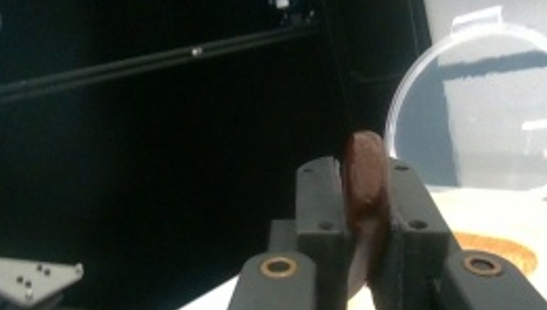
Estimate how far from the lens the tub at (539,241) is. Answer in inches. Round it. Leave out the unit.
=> 10
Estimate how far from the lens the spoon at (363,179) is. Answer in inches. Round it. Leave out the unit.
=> 3
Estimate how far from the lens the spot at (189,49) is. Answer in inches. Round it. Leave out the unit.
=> 51
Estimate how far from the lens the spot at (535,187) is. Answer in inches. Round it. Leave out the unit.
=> 11
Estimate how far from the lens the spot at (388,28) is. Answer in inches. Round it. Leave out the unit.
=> 61
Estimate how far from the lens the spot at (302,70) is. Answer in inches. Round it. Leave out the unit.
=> 61
